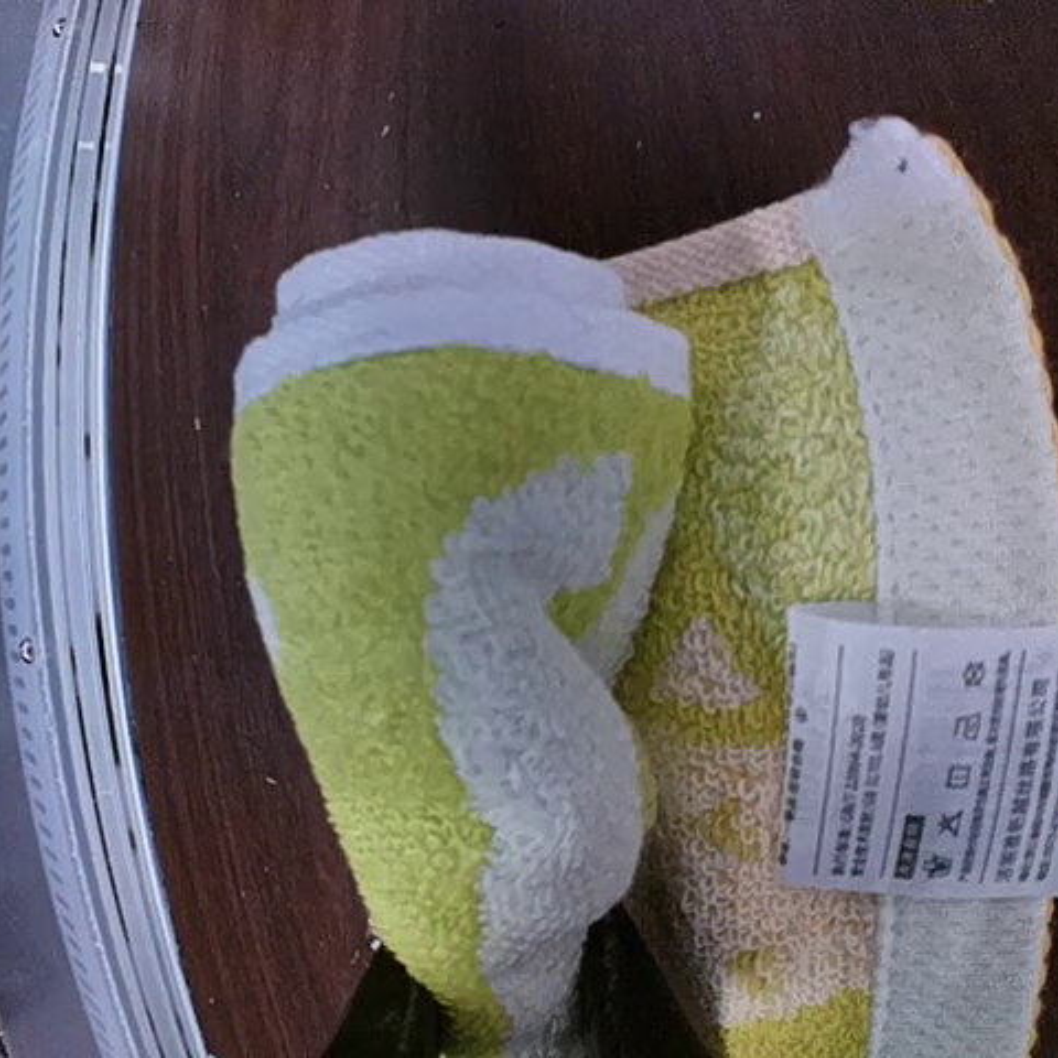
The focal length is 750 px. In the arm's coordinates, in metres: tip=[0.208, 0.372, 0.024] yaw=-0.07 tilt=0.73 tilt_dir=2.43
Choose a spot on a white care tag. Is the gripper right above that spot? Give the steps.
White care tag: at (944, 743)
Spot straight below the gripper: (579, 878)
Error right in the picture ≈ 0.052 m
Error up in the picture ≈ 0.033 m
Picture right, in the arm's axes = (cos(yaw), sin(yaw)) = (cos(-0.07), sin(-0.07)) = (0.998, -0.070)
Picture up, in the arm's axes = (-sin(yaw), cos(yaw)) = (0.070, 0.998)
Move = error right × picture right + error up × picture up = 0.052 × (0.998, -0.070) + 0.033 × (0.070, 0.998) = (0.054, 0.029) m
Target = tip + move = (0.208, 0.372) + (0.054, 0.029) = (0.262, 0.401) m
Distance to move = √(0.054² + 0.029²) = 0.061 m
Lined up (within 0.02 m)? 0.061 ≥ 0.02, so no
